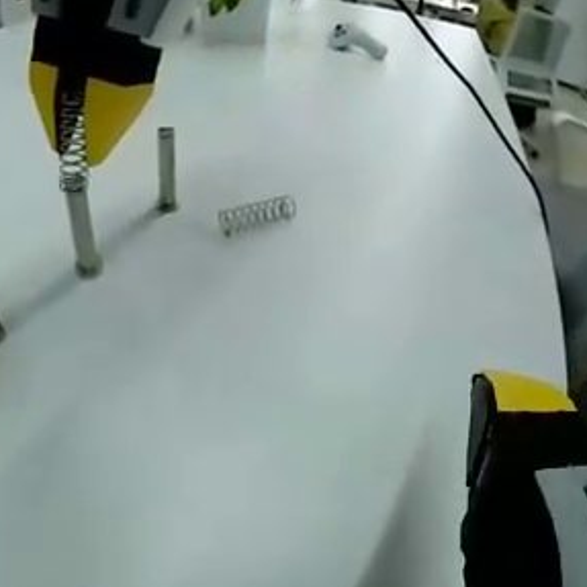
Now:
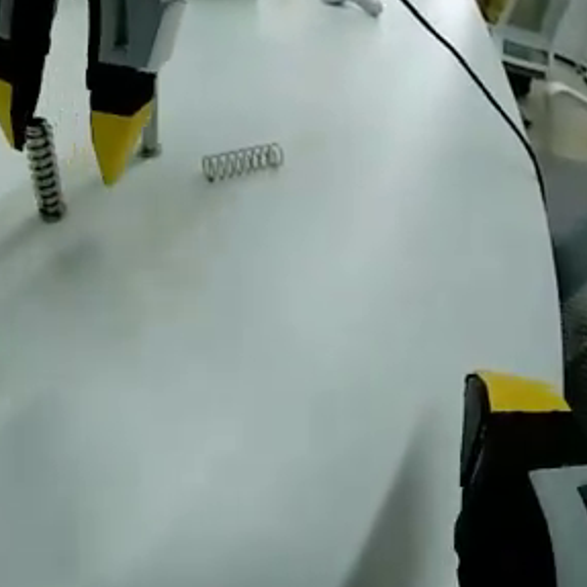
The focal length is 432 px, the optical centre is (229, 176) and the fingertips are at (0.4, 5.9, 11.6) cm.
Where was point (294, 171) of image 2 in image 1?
[306, 220]
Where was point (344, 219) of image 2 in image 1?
[354, 263]
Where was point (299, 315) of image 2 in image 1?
[312, 355]
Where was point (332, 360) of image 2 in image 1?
[342, 391]
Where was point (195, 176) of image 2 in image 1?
[212, 231]
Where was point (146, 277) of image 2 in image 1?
[166, 323]
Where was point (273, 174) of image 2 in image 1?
[286, 225]
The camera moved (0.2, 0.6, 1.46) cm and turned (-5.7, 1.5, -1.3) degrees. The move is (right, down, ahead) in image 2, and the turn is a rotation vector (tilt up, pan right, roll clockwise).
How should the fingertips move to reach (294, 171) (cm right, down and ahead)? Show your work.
Same point in image 1: (306, 220)
Lens distortion: small
Without the rotation = (306, 220) rotated by (5.7, -1.5, 1.3) degrees = (293, 178)
Shift in y = 178 - 171 = 7 px, too small to triangulate
Depth ≈ 28.4 cm
Right of the camera = (x - centre x) · depth / focal length = (294 - 229) · 28.4 / 432 = 4.3 cm
Down from the camera = (y - centre y) · depth / focal length = (171 - 176) · 28.4 / 432 = -0.3 cm
Offset = (right, down, depth) - fingertips = (4.3, -0.3, 28.4) - (0.4, 5.9, 11.6) = (3.9, -6.2, 16.8) cm
Between the fingers? no
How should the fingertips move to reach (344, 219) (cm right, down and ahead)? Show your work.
Same point in image 1: (354, 263)
Lens distortion: small
Without the rotation = (354, 263) rotated by (5.7, -1.5, 1.3) degrees = (339, 221)
Shift in x = 339 - 344 = -5 px, too small to triangulate
Depth ≈ 24.7 cm
Right of the camera ≈ 6.8 cm
Down from the camera ≈ 2.5 cm
Offset = (right, down, depth) - fingertips = (6.8, 2.5, 24.7) - (0.4, 5.9, 11.6) = (6.4, -3.4, 13.1) cm
Between the fingers? no
